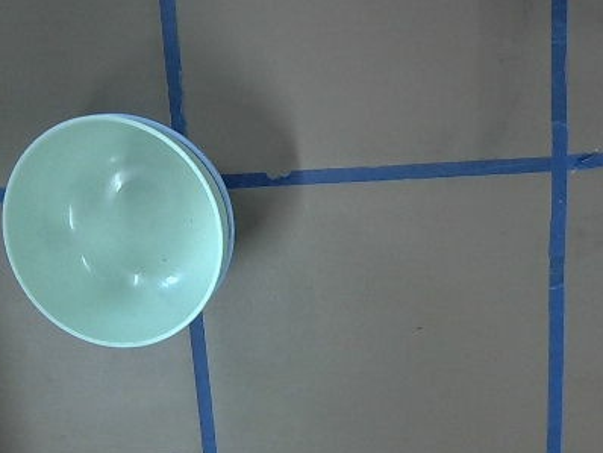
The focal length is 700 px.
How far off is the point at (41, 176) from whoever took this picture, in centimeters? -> 42.9cm
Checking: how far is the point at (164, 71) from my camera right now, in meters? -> 0.456m
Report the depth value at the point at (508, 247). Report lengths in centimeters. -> 46.2cm
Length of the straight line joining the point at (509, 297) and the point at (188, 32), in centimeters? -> 27.3cm
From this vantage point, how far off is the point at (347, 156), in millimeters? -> 457mm
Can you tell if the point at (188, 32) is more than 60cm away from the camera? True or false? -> false
